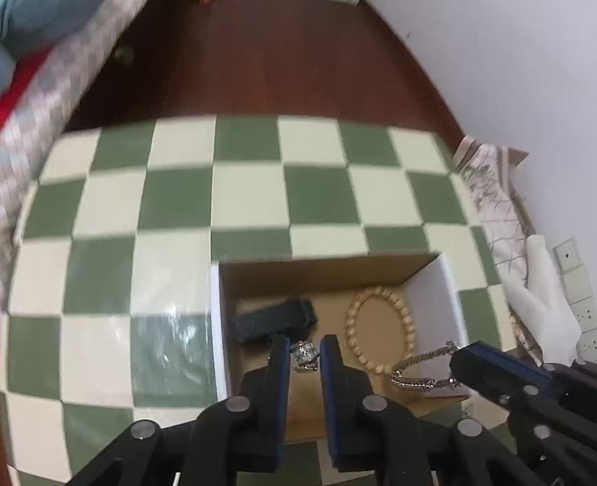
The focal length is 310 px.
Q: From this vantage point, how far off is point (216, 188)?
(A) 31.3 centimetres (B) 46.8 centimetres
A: A
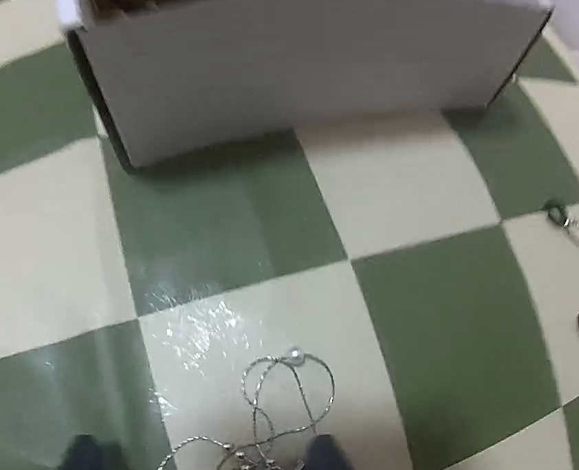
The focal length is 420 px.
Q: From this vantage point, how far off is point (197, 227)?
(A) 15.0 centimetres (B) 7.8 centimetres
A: A
